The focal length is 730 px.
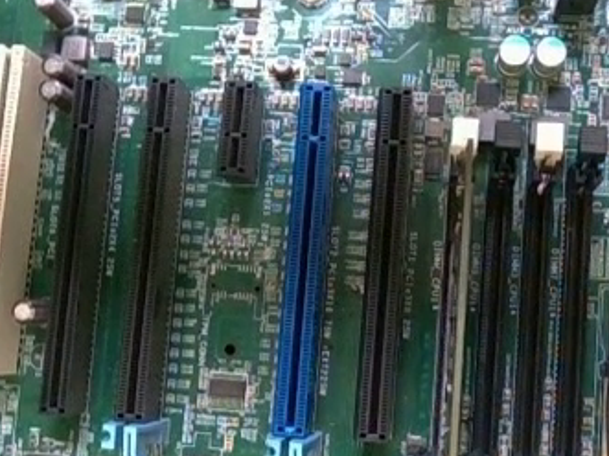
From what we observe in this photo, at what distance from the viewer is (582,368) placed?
17.3 cm

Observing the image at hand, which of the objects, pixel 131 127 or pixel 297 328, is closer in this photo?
pixel 297 328

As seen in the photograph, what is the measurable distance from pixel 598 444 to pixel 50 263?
0.500ft

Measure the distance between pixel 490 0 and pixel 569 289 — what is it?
0.082 metres

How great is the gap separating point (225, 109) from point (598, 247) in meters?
0.103

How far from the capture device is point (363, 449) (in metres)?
0.183

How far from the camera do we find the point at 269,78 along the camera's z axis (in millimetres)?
204

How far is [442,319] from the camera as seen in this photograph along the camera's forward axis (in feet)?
0.601

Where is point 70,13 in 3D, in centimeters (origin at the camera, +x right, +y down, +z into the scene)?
(-6.4, -5.9, 21.3)

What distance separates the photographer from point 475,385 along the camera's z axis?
0.178 metres

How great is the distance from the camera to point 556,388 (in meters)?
0.174

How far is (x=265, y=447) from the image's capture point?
0.187 meters

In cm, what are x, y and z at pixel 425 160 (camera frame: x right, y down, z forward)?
(3.3, -1.8, 19.2)

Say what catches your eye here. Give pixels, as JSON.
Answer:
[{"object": "ram", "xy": [457, 306]}]

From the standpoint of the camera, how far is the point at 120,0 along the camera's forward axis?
21.5 cm

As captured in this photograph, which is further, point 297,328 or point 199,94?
point 199,94

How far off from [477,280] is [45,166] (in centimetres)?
12.2
